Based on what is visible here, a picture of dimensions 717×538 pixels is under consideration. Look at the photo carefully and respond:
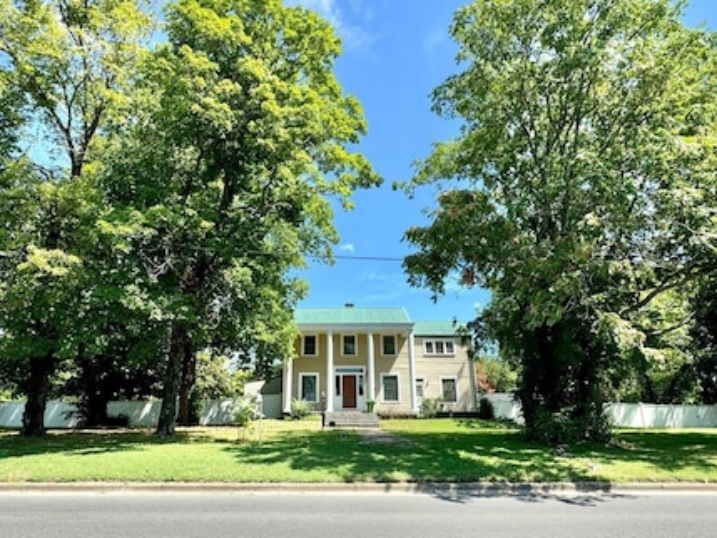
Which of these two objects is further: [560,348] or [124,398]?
[124,398]

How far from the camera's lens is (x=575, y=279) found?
38.2 ft

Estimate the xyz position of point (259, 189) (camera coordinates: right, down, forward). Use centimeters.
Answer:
(-333, -263, 1641)

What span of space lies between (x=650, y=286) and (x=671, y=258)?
36.2 inches

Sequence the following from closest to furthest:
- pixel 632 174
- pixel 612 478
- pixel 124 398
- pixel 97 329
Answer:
pixel 612 478 < pixel 632 174 < pixel 97 329 < pixel 124 398

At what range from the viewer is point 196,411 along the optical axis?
24.5 meters

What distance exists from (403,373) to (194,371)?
1187cm

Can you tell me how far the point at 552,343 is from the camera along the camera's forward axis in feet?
48.8

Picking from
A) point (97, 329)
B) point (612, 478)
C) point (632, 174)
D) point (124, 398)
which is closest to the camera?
point (612, 478)

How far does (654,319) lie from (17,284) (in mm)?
20715

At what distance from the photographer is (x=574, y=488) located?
30.3 ft

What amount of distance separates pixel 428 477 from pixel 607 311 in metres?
7.22

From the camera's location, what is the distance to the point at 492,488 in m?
9.05

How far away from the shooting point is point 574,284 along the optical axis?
11.6 m

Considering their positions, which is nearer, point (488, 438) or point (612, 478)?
point (612, 478)

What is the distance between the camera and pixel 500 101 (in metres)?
14.5

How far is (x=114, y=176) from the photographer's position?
1546 cm

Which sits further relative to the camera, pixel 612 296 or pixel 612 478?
pixel 612 296

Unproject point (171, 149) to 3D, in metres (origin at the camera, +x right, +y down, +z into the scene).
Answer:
(-5.97, -3.77, 15.53)

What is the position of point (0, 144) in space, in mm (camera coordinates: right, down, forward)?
(-12075, -4177, 16255)

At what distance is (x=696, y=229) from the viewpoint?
11411mm

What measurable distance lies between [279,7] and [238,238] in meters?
7.38

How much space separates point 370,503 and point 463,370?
76.7ft
